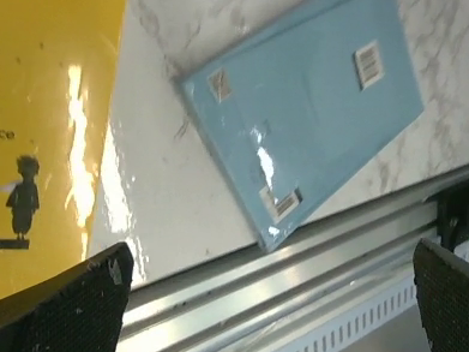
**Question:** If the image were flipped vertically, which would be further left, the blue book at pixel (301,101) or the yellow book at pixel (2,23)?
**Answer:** the yellow book

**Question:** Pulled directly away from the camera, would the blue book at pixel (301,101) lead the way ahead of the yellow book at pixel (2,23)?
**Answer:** yes

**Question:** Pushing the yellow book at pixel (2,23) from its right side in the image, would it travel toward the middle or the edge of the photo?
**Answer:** the edge

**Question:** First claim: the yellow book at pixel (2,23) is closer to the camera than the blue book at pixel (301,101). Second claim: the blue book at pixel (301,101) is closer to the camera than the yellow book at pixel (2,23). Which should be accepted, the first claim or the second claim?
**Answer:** the first claim

